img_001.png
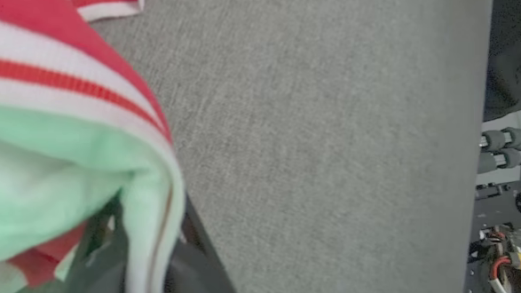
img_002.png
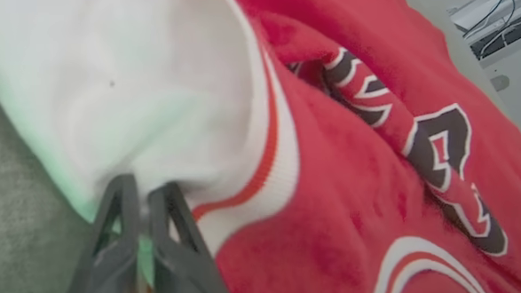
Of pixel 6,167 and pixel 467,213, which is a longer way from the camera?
pixel 467,213
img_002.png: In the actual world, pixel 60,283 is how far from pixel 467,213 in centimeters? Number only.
21.5
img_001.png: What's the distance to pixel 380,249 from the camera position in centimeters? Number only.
21.4
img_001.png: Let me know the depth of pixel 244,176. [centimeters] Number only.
17.5
